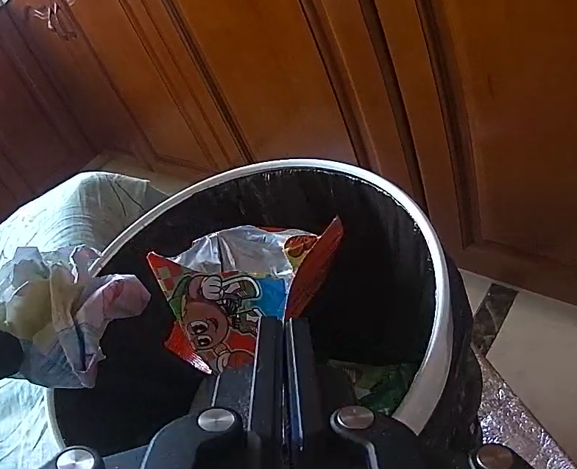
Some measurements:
1. Between the surface at (126,222) and the surface at (556,426), how much farther out is the latter?
a) 0.074 m
b) 0.020 m
c) 0.031 m
d) 0.048 m
a)
2. Between the surface at (187,334) and the surface at (273,138), how much farther out is the latter?
a) 0.134 m
b) 0.289 m
c) 0.062 m
d) 0.624 m
d)
3. how far the surface at (556,426) from the surface at (189,302)
a) 0.586 m
b) 0.333 m
a)
